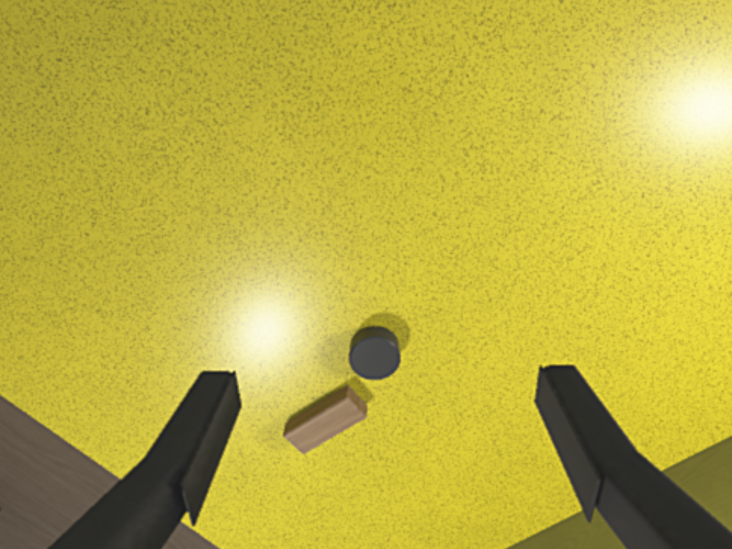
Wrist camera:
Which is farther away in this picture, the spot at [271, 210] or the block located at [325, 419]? The block located at [325, 419]
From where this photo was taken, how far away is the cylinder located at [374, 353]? 391 mm
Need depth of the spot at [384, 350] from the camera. 389 mm
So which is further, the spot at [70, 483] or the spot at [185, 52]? The spot at [70, 483]
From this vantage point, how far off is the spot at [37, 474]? 1662 mm
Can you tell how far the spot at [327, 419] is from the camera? 421 mm
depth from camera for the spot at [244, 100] 330 mm
